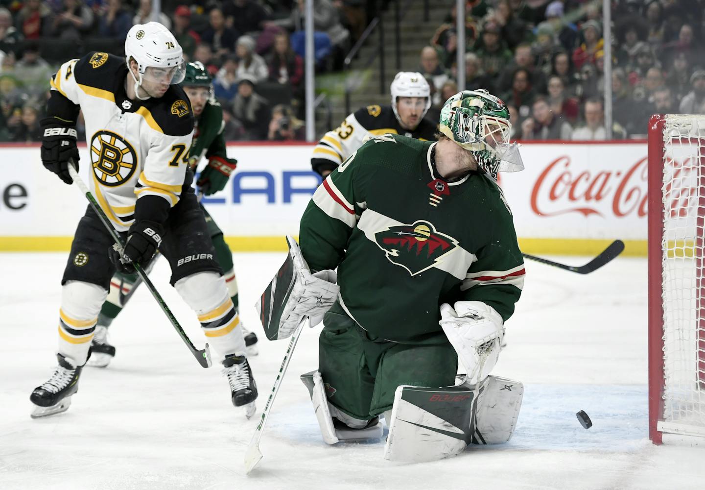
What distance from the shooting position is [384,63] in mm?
16000

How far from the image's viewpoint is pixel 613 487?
469 centimetres

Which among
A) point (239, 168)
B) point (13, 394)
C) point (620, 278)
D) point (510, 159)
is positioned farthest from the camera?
point (239, 168)

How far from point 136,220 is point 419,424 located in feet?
4.66

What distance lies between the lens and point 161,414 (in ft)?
20.4

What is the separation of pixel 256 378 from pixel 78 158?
1.28 metres

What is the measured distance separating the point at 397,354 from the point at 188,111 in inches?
51.2

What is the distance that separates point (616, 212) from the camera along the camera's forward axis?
13.9m

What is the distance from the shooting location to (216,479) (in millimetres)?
4836

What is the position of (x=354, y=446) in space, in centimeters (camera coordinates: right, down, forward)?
(1, 59, 543)

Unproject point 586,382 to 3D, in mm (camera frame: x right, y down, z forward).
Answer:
(894, 524, 7098)

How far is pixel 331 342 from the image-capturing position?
559 centimetres

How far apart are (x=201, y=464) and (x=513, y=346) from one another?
3548 millimetres

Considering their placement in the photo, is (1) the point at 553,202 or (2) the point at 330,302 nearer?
(2) the point at 330,302

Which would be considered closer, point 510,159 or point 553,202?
point 510,159

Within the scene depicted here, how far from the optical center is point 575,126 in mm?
14305

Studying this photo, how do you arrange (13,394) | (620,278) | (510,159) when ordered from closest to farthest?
1. (510,159)
2. (13,394)
3. (620,278)

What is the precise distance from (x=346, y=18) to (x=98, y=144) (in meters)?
10.3

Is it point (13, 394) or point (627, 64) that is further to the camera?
point (627, 64)

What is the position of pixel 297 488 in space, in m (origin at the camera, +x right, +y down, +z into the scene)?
(-0.14, 0.61, 4.68)

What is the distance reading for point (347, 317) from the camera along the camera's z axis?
18.0 ft

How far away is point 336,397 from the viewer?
5551 mm

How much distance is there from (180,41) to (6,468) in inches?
440
